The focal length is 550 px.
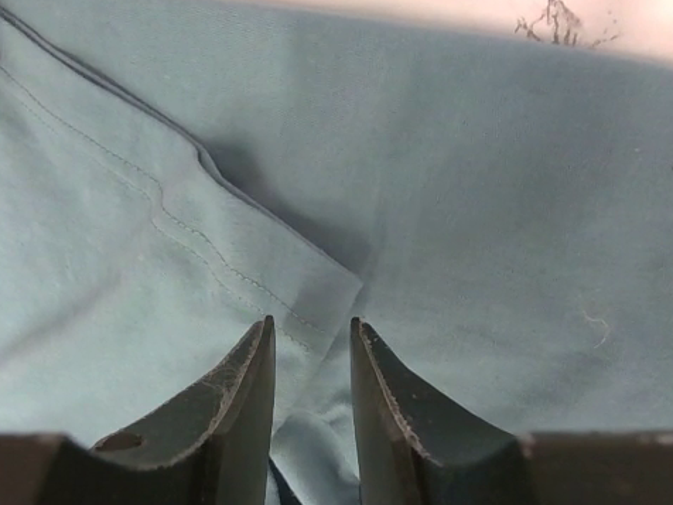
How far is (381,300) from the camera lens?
0.564 ft

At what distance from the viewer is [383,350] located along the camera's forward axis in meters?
0.119

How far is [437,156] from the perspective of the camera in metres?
0.153

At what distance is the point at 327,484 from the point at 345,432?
19 millimetres

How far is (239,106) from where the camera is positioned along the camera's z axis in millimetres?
166

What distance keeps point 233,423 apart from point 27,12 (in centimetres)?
17.3

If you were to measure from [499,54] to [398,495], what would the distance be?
115 millimetres

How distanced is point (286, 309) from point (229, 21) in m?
0.087

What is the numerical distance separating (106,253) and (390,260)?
0.337ft

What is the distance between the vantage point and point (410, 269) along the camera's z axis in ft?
0.544

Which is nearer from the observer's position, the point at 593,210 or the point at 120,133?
the point at 593,210

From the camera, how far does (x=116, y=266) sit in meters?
0.194

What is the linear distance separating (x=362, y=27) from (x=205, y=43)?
4.9 cm

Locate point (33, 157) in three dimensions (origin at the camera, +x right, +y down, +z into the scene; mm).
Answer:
(-110, -34, 196)

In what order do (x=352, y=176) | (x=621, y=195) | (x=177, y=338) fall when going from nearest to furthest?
(x=621, y=195)
(x=352, y=176)
(x=177, y=338)

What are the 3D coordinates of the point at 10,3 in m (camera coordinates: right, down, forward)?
(-0.112, -0.086, 0.185)

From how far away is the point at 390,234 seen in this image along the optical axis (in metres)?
0.164

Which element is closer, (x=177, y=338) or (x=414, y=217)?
(x=414, y=217)

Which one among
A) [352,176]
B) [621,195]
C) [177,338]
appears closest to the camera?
[621,195]

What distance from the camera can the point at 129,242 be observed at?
18.9 cm

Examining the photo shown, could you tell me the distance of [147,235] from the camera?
0.184 meters

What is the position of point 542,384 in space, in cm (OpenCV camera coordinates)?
(6.1, 3.9, 16.4)

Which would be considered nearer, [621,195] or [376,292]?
[621,195]
